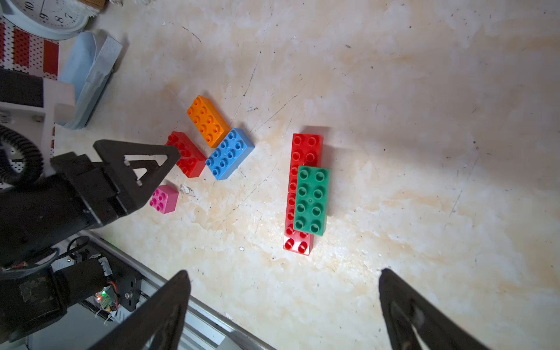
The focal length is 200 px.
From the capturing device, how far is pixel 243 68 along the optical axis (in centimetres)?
26.7

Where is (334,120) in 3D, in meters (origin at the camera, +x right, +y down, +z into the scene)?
(0.062, -0.056, 0.227)

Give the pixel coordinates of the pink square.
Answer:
(163,199)

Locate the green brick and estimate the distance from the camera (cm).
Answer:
(311, 199), 20.1 cm

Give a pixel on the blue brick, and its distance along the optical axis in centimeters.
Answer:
(230, 152), 25.5 centimeters

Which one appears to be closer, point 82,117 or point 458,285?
point 458,285

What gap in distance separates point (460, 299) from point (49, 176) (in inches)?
15.55

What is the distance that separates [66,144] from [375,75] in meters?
0.633

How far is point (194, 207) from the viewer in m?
0.309

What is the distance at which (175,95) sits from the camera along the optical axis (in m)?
0.314

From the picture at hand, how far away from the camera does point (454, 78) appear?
0.186 meters

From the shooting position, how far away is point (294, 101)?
0.797 ft

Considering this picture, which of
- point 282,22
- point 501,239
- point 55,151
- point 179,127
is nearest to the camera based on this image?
point 501,239

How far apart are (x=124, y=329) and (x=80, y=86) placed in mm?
468

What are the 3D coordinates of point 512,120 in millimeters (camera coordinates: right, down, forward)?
(204, -43, 173)

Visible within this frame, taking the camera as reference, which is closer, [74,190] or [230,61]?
[74,190]

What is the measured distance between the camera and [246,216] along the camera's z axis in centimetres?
27.5

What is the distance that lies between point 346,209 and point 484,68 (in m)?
0.175

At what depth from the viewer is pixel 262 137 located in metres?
0.261

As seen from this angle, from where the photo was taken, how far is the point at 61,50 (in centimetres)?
44.6
